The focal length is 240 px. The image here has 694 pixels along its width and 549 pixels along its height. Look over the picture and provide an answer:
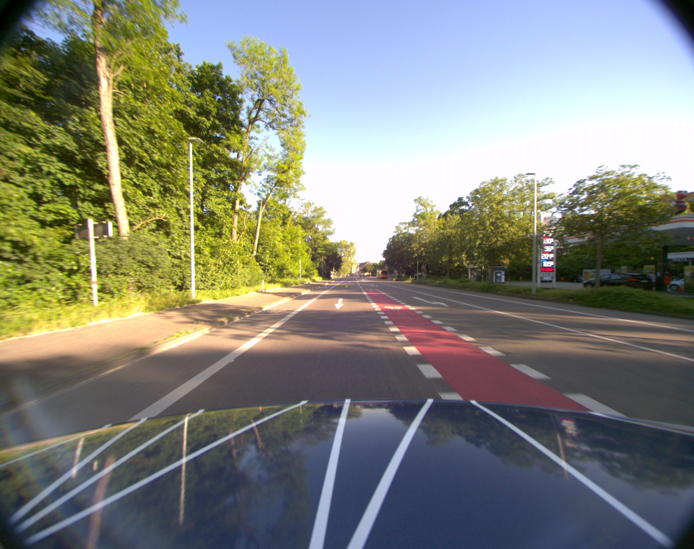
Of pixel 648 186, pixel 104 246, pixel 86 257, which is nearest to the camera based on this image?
pixel 86 257

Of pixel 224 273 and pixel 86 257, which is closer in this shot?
pixel 86 257

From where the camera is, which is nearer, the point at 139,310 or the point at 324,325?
the point at 324,325

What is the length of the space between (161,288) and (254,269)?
469 inches

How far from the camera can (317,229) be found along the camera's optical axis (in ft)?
217

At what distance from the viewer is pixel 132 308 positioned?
8.43m

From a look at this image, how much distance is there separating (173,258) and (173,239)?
2.14 metres

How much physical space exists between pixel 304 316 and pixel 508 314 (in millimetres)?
8247

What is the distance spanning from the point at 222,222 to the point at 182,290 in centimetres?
724

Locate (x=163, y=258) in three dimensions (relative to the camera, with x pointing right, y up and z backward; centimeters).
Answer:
(-859, 88, -1136)

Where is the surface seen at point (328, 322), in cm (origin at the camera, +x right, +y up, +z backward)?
(-71, -161, -875)

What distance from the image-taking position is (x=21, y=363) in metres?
4.57

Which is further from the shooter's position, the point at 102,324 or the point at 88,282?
the point at 88,282

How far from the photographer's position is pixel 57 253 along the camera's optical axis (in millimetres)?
7754

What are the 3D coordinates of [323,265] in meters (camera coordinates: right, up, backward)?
(-6.95, 3.25, -68.23)

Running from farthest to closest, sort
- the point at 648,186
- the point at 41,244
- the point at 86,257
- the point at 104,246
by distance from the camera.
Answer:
the point at 648,186, the point at 104,246, the point at 86,257, the point at 41,244

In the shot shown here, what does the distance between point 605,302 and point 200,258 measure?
71.0 ft

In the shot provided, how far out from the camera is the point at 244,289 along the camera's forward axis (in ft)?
62.5

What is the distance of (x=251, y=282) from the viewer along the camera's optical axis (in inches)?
841

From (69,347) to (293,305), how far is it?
8.89m

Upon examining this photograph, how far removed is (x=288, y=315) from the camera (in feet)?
34.3

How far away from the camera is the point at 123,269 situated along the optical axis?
31.9ft

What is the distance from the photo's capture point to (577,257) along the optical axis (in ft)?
161
